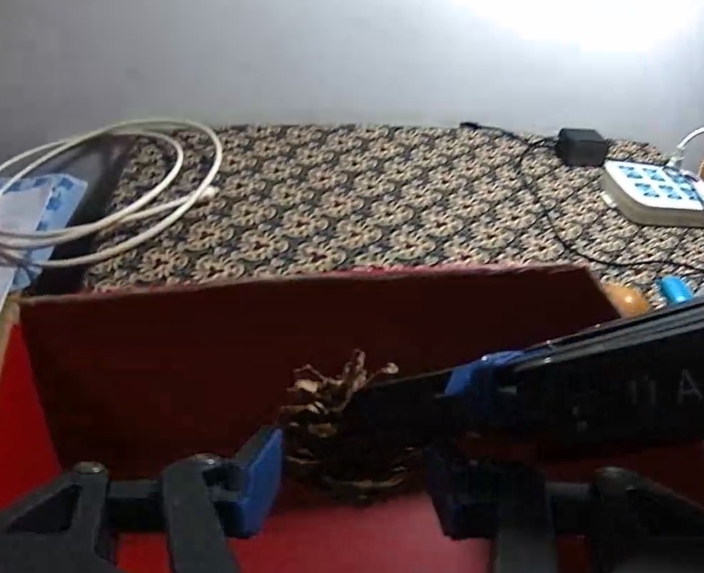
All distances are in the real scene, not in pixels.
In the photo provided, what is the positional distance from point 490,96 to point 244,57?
1.019 feet

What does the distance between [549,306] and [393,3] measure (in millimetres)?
430

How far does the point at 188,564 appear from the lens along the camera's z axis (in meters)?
0.065

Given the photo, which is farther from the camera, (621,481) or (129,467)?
(129,467)

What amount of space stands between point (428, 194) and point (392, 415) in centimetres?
41.6

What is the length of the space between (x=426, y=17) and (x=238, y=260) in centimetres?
36.7

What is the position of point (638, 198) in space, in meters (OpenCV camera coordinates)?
(0.328, -0.104, 0.540)

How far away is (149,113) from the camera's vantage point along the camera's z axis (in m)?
0.566

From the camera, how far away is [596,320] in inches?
10.24

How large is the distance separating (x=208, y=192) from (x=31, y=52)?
0.975ft

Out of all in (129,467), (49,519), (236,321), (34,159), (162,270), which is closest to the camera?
(49,519)

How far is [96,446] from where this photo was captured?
26.2 cm

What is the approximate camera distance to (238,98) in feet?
1.904

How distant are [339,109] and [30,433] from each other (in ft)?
1.696

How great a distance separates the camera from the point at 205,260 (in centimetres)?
41.6

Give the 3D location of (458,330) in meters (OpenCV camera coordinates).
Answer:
(0.055, 0.023, 0.272)

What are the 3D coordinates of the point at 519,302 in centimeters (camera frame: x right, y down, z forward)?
(8.7, 0.8, 26.7)

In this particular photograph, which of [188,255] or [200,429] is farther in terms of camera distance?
[188,255]

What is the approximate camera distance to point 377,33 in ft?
1.840

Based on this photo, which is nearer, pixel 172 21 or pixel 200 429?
pixel 200 429

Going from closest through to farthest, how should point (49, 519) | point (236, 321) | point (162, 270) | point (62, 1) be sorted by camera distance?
1. point (49, 519)
2. point (236, 321)
3. point (162, 270)
4. point (62, 1)

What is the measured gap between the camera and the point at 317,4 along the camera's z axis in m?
0.527

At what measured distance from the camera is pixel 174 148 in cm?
54.7
